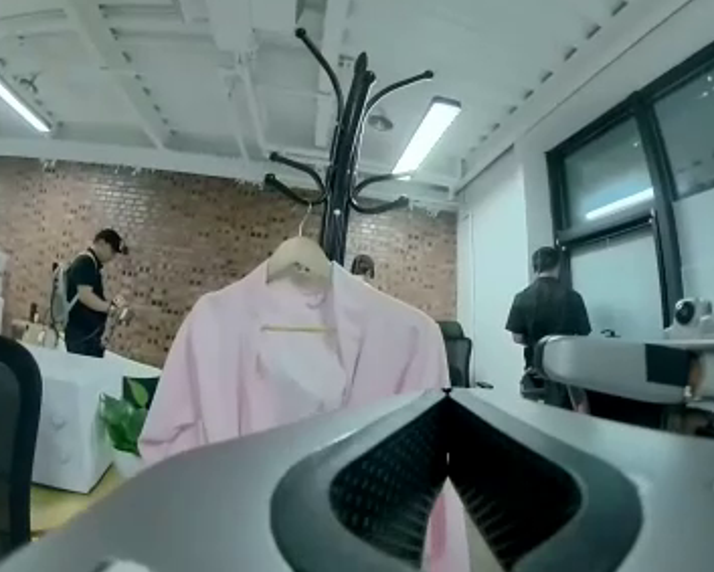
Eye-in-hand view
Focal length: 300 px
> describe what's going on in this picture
a light pink garment hangs on a wooden hanger from a black coat stand, with part of a grey gripper in the foreground. a person in a cap and backpack stands on the left looking down at something in their hands, and another person in dark clothes has their back turned near the windows on the right. there are also some office chairs, a leafy plant and a brick wall behind.
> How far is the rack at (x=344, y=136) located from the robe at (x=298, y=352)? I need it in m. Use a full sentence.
The direct distance between the rack at (x=344, y=136) and the robe at (x=298, y=352) works out to 0.41 m.
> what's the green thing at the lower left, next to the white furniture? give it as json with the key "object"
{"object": "potted plant"}
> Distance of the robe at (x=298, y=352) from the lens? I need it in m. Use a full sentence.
The robe at (x=298, y=352) lies at roughly 0.45 m from the camera.
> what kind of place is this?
it looks like an office or workspace with a brick wall and a white ceiling.
